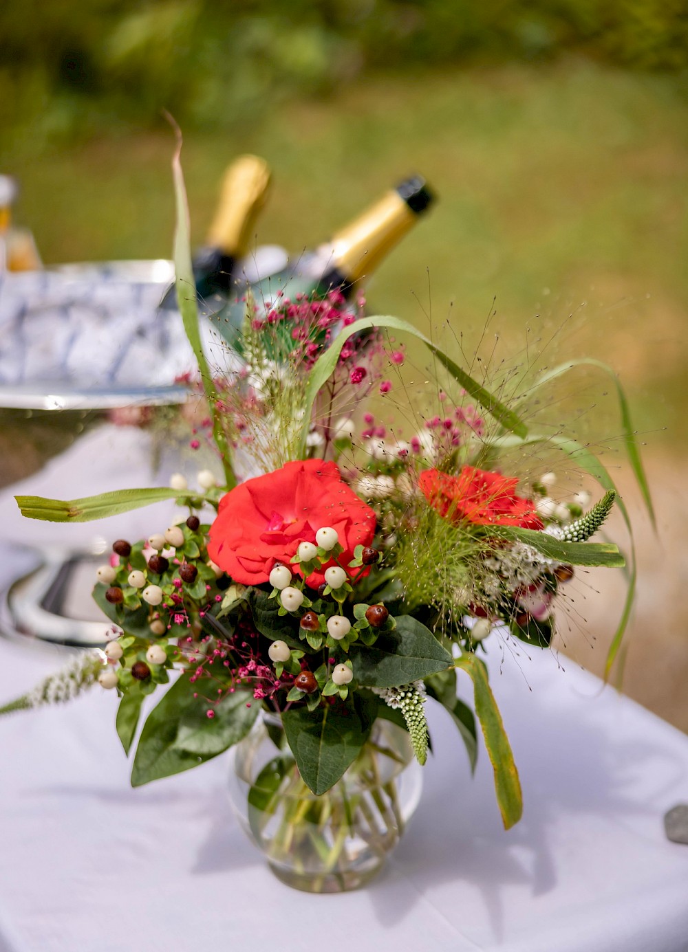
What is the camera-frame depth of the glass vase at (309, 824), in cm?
52.6
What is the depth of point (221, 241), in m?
0.95
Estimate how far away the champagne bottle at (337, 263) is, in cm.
83.8
